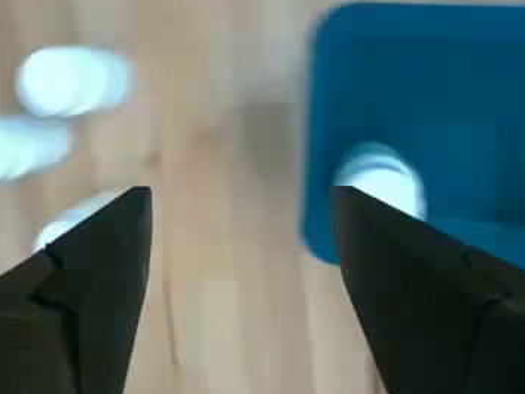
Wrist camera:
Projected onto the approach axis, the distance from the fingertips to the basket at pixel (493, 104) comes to 0.163 m.
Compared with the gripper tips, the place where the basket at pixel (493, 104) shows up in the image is higher.
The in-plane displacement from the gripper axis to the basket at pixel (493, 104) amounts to 0.151 m right and 0.027 m down.
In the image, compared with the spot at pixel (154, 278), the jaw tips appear higher.
